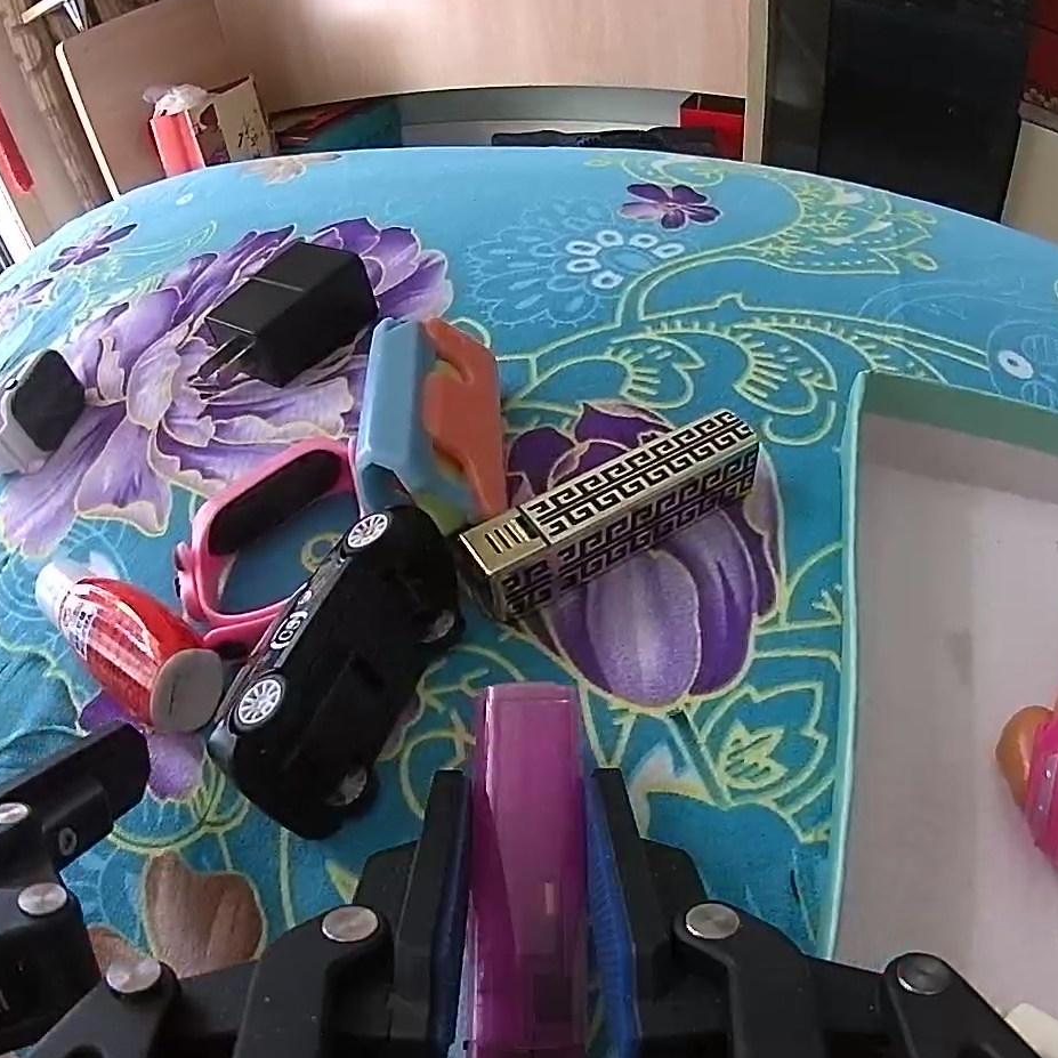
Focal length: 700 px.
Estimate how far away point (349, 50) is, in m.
1.111
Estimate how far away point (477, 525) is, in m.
0.157
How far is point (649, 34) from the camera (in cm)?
93.7
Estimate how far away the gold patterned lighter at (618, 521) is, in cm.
17.1
